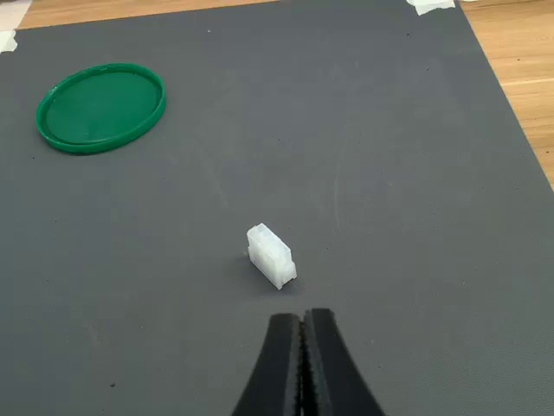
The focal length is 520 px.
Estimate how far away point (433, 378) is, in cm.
22.3
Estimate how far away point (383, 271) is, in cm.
25.7
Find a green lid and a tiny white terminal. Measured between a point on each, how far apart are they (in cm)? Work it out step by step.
Green lid: pixel (101, 106), depth ≈ 35.6 cm
Tiny white terminal: pixel (270, 255), depth ≈ 25.1 cm
Gap across the image ≈ 14.7 cm
Depth gap = 35.6 - 25.1 = 10.5 cm
Total distance = sqrt(gap across the image^2 + depth gap^2) = sqrt(14.7^2 + 10.5^2) = 18.1 cm
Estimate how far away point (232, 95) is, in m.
0.35
